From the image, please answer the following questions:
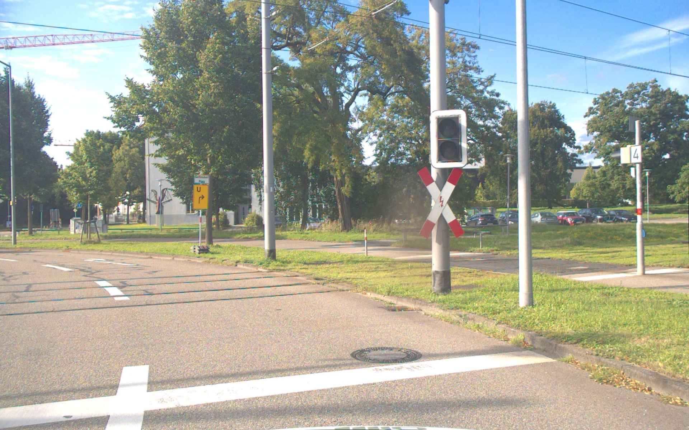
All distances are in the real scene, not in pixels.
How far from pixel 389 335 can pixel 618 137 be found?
72675 mm

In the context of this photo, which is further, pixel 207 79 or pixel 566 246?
pixel 566 246

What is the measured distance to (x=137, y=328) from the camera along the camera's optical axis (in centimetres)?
810

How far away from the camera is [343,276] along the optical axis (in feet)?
45.7

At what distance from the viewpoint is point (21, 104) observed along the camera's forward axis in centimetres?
3572

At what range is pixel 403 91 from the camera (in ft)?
115

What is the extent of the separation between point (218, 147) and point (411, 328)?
15.9 meters

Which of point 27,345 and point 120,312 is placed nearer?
point 27,345

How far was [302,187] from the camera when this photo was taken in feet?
131

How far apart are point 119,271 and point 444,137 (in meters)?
22.9

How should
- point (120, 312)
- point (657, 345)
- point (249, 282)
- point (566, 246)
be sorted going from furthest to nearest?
1. point (566, 246)
2. point (249, 282)
3. point (120, 312)
4. point (657, 345)

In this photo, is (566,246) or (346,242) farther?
(346,242)

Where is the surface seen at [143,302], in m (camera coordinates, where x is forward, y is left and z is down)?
(10.48, 3.74, 1.58)

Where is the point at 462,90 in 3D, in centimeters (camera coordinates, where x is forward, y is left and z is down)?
(3928, -758, -780)

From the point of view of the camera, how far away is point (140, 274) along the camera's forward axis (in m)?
15.6

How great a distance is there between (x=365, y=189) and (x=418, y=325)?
107ft

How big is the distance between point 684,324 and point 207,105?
1750 cm

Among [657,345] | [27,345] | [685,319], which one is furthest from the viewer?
[685,319]

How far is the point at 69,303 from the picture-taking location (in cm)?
1043

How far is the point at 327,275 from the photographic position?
14.3m

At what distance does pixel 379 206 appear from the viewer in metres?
41.8

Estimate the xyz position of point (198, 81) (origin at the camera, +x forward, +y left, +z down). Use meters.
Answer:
(22.94, 5.99, -4.89)

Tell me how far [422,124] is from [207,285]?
23.7m
